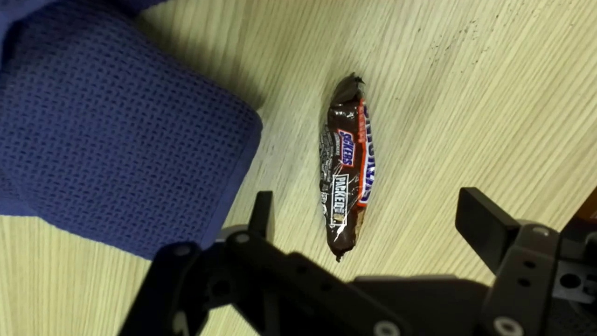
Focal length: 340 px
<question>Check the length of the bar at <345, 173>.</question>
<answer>roughly 11.8 cm</answer>
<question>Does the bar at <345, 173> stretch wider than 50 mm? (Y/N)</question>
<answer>N</answer>
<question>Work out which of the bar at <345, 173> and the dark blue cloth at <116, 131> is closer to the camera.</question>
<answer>the dark blue cloth</answer>
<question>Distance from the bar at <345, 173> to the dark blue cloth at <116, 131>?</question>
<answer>roughly 13.2 cm</answer>
